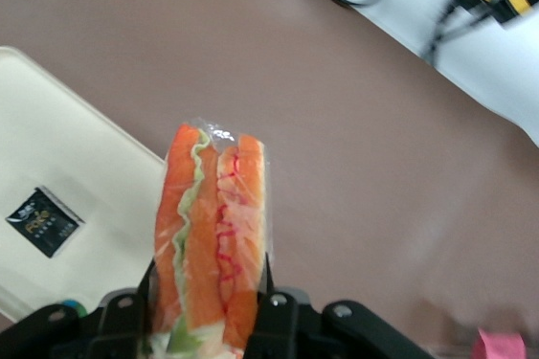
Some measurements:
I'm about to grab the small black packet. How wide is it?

6.7 cm

